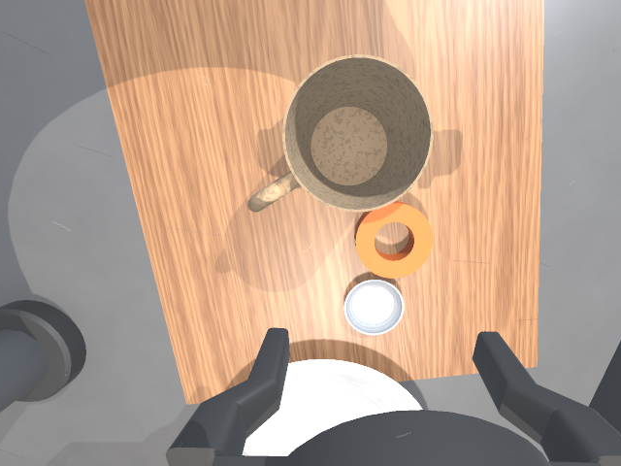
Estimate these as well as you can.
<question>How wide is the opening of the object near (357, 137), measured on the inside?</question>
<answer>73 millimetres</answer>
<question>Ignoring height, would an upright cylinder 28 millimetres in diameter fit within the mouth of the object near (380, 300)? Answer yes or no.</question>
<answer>yes</answer>
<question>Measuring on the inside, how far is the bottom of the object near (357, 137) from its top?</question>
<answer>95 millimetres</answer>
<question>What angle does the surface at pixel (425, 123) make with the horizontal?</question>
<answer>89 degrees</answer>
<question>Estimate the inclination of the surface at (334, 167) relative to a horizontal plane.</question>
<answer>0 degrees</answer>
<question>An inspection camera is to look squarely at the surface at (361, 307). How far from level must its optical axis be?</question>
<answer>90 degrees</answer>
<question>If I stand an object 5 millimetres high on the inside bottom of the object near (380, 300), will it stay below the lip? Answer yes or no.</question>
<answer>yes</answer>
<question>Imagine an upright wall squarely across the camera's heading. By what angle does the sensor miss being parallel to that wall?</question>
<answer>77 degrees</answer>
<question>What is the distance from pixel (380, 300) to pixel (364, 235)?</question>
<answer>67 millimetres</answer>
